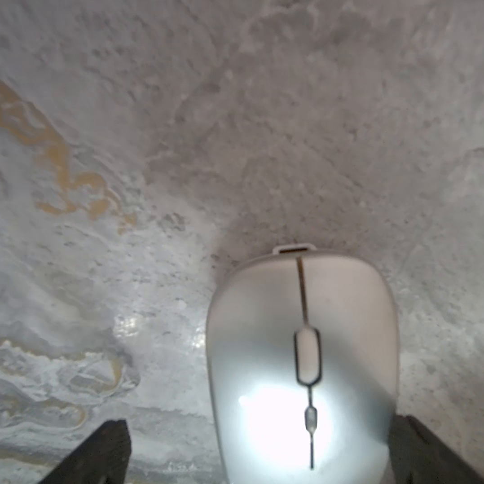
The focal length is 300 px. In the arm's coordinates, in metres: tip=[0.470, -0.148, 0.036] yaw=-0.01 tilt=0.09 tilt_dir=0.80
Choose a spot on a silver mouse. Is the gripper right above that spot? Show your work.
Silver mouse: at (303, 317)
Where the gripper would land: (258, 428)
Offset right in the image ≈ 0.012 m
Offset up in the image ≈ 0.037 m
Image right, in the arm's axes = (cos(yaw), sin(yaw)) = (cos(-0.01), sin(-0.01)) = (1.000, -0.010)
Image up, in the arm's axes = (-sin(yaw), cos(yaw)) = (0.010, 1.000)
Move = offset right · image right + offset up · image up = 0.012 · (1.000, -0.010) + 0.037 · (0.010, 1.000) = (0.012, 0.037) m
Goal = tip + move = (0.470, -0.148) + (0.012, 0.037) = (0.482, -0.111) m
Length of the move = √(0.012² + 0.037²) = 0.039 m
Lined up (within 0.02 m)? 0.039 ≥ 0.02, so no
